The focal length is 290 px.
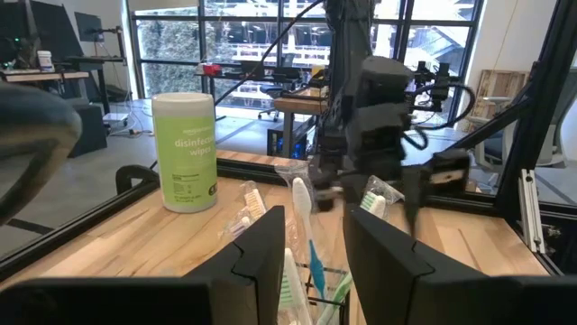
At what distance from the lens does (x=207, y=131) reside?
0.529 meters

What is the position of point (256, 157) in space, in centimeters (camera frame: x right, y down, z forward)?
(-9.8, -2.2, 84.6)

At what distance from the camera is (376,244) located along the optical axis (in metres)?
0.075

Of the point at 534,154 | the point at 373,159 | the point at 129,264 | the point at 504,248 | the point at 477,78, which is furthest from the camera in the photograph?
the point at 477,78

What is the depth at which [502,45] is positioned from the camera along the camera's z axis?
3.542m

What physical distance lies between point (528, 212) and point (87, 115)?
393.6cm

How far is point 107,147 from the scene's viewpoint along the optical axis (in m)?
3.542

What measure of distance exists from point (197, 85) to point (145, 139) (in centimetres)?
139.7

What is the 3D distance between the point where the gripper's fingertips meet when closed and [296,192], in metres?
0.130

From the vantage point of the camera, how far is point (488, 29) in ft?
11.623

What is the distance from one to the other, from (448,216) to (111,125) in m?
4.522

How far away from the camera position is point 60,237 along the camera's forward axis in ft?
1.474

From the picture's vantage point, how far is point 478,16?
141.24 inches

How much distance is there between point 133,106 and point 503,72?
5.306m

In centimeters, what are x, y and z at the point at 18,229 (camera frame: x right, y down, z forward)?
(-179.6, 42.6, 191.0)

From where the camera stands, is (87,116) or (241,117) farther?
(241,117)

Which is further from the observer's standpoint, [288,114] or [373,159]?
[288,114]

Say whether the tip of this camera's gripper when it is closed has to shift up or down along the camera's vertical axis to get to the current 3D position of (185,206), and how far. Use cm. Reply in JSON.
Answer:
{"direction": "down", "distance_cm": 5.8}

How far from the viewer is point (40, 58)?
2970 mm

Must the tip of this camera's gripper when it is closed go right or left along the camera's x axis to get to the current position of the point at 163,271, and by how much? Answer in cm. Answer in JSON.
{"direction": "left", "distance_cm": 18.8}

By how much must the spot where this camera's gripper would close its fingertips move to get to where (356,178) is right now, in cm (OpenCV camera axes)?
(6.2, -0.5, 20.8)

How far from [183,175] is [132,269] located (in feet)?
0.583

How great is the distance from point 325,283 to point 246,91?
14.246 ft

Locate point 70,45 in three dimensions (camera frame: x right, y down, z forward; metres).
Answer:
(-2.644, -1.439, 3.475)

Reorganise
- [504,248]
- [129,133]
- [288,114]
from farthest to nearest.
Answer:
[129,133] → [288,114] → [504,248]

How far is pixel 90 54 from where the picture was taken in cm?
373.2

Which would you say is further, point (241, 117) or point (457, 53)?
point (241, 117)
